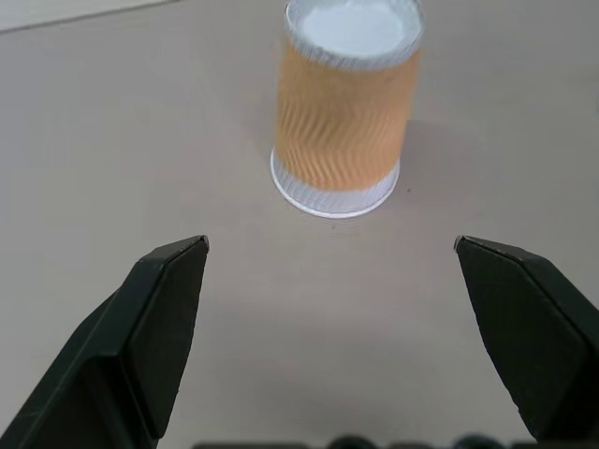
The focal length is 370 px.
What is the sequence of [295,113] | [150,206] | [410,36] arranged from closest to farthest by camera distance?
1. [410,36]
2. [295,113]
3. [150,206]

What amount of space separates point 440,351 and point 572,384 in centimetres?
9.3

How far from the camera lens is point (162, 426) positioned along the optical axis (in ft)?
0.232

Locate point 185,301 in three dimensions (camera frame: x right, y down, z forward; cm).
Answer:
(-2.5, 1.7, 8.3)

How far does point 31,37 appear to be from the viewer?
27.8 centimetres

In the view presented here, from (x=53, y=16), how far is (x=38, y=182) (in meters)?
0.163

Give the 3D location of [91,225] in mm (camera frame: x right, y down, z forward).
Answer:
(-108, 0, 192)

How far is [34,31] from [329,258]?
29.2 centimetres

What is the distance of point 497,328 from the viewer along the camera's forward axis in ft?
0.270

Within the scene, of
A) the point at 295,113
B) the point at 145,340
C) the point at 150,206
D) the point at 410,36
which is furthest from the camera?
the point at 150,206

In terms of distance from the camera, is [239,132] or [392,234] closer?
[392,234]

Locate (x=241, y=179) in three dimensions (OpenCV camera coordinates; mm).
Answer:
(-31, -26, 205)

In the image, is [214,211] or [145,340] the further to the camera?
[214,211]

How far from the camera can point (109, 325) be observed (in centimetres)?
6.2

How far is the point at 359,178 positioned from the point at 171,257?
0.407 feet

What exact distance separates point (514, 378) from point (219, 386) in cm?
10.5

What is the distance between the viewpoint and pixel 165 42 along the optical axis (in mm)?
270

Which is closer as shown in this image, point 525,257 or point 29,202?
point 525,257

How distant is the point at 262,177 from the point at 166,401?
14.6 cm

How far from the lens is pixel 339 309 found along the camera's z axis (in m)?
0.165

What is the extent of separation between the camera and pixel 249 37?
0.266 meters

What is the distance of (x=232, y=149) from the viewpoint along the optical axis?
21.6 centimetres

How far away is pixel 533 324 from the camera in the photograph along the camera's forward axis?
7.0cm
